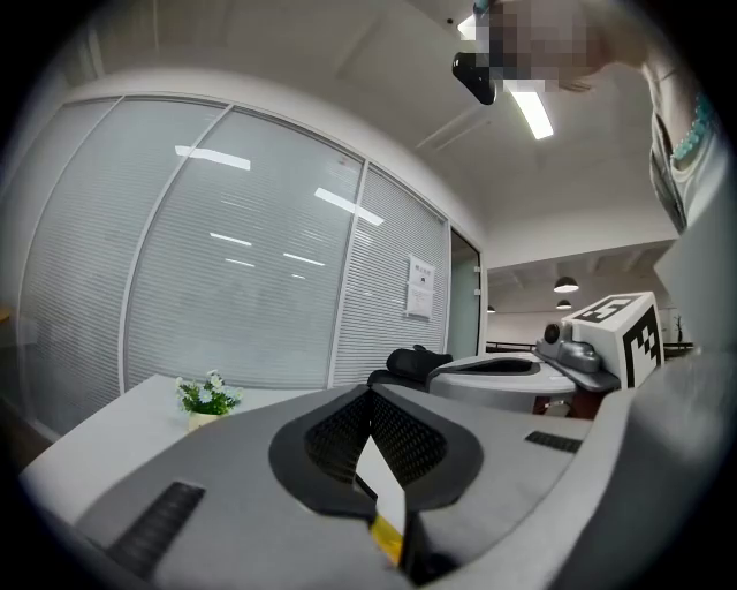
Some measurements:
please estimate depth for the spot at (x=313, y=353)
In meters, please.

about 0.894m

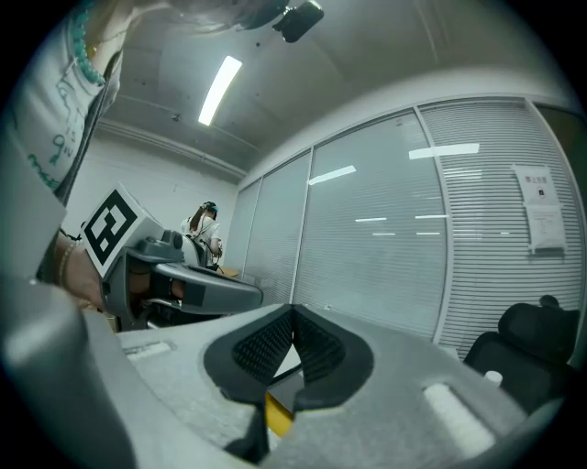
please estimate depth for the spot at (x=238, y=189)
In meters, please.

about 3.119m

